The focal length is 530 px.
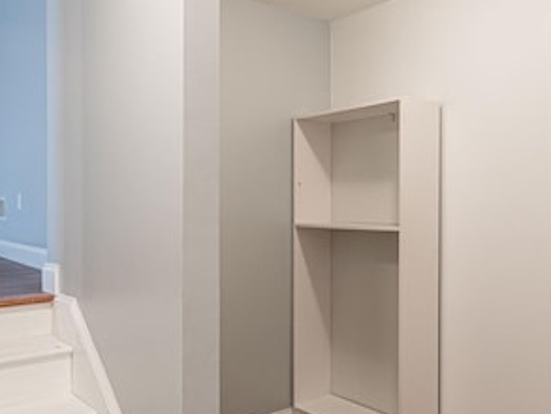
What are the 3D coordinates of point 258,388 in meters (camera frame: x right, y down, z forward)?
(-0.10, 1.02, 2.99)

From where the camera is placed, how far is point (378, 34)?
3.04 meters

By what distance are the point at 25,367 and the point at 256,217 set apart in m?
1.45

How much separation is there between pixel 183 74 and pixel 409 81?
1.74 metres

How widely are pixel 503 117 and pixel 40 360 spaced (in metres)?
2.22

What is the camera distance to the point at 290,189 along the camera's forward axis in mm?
3151

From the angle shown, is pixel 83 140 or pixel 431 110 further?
pixel 431 110

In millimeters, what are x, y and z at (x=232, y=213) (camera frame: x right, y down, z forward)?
(-241, 35, 2888)

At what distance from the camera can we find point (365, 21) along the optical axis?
3119mm

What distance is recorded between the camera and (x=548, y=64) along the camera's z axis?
2.30 meters

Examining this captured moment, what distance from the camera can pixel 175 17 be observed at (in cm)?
149

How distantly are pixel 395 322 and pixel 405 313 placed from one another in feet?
1.41

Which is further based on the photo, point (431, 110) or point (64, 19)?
point (431, 110)

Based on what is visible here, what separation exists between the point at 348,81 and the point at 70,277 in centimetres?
199

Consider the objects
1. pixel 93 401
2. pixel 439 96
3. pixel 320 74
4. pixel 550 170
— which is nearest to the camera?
pixel 93 401

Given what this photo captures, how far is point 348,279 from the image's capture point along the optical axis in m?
3.21

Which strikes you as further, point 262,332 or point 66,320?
point 262,332

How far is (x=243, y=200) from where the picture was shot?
9.64 ft

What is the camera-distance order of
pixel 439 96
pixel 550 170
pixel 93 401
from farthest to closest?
pixel 439 96 > pixel 550 170 > pixel 93 401

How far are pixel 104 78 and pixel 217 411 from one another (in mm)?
1202

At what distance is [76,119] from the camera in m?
2.08

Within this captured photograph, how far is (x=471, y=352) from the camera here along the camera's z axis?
8.53ft

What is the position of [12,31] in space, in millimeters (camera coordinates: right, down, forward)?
(-1995, -1329, 3940)
